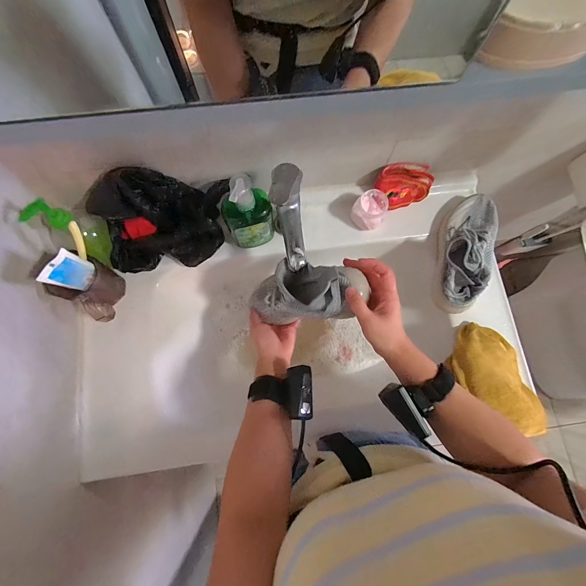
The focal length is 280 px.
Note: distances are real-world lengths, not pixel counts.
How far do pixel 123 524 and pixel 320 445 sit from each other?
0.46 m

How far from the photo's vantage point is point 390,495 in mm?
236

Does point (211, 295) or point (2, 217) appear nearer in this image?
point (2, 217)

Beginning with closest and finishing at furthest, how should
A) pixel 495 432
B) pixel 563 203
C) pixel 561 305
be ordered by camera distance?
pixel 495 432 < pixel 563 203 < pixel 561 305

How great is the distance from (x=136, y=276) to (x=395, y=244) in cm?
51.3

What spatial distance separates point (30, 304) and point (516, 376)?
0.79 metres

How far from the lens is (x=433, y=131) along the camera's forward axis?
1.526 feet

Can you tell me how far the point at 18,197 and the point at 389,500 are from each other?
60.6 cm

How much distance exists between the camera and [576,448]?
1182 mm

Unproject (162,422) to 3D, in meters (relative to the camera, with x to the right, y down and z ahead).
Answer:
(-0.233, 0.230, 0.500)

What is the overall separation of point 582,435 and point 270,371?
153.2 centimetres

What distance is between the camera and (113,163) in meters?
0.43

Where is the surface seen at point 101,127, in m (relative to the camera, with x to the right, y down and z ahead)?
(-0.275, -0.238, 0.403)

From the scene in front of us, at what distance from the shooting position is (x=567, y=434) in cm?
118.7

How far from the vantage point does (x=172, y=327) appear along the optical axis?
54.9 cm

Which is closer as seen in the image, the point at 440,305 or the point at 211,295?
the point at 440,305

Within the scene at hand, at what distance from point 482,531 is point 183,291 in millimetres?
543

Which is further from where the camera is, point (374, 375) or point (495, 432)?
point (374, 375)

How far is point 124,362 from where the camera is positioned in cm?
50.8

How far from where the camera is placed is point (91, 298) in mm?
455

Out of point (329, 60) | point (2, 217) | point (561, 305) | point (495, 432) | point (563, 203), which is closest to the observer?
point (495, 432)

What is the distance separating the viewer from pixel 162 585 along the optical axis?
65.7cm

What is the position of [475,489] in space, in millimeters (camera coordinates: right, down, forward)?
(144, 155, 222)
